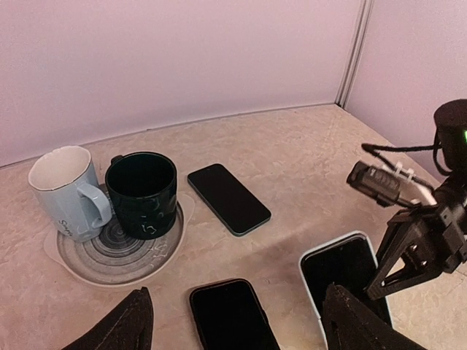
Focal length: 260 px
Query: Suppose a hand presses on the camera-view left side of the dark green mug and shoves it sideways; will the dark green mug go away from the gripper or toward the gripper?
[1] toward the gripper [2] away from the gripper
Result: 1
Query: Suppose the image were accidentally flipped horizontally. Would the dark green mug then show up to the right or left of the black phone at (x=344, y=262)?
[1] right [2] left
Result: 1
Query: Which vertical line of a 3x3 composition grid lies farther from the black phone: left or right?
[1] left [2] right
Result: 1
